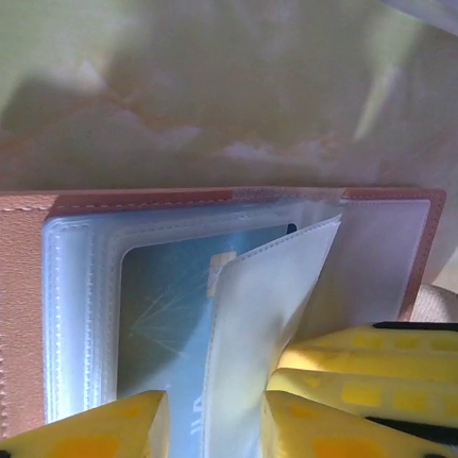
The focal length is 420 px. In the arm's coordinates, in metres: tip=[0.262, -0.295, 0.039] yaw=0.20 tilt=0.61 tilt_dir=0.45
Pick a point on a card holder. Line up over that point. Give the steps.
Card holder: at (9, 320)
Where the gripper would land: (186, 357)
Offset right in the image ≈ -0.038 m
Offset up in the image ≈ 0.016 m
Image right, in the arm's axes = (cos(yaw), sin(yaw)) = (cos(0.20), sin(0.20)) = (0.980, 0.199)
Image up, in the arm's axes = (-sin(yaw), cos(yaw)) = (-0.199, 0.980)
Move = offset right × image right + offset up × image up = -0.038 × (0.980, 0.199) + 0.016 × (-0.199, 0.980) = (-0.040, 0.008) m
New position = tip + move = (0.262, -0.295) + (-0.040, 0.008) = (0.222, -0.287) m
Distance to move = √((-0.040)² + 0.008²) = 0.041 m
Lined up already (within 0.02 m)? 0.041 ≥ 0.02, so no
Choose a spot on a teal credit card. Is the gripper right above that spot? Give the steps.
Teal credit card: at (162, 320)
Where the gripper would land: (186, 357)
Offset right in the image ≈ -0.007 m
Offset up in the image ≈ 0.013 m
Image right, in the arm's axes = (cos(yaw), sin(yaw)) = (cos(0.20), sin(0.20)) = (0.980, 0.199)
Image up, in the arm's axes = (-sin(yaw), cos(yaw)) = (-0.199, 0.980)
Move = offset right × image right + offset up × image up = -0.007 × (0.980, 0.199) + 0.013 × (-0.199, 0.980) = (-0.009, 0.011) m
New position = tip + move = (0.262, -0.295) + (-0.009, 0.011) = (0.253, -0.284) m
Distance to move = √((-0.009)² + 0.011²) = 0.014 m
Lined up (within 0.02 m)? 0.014 < 0.02, so yes
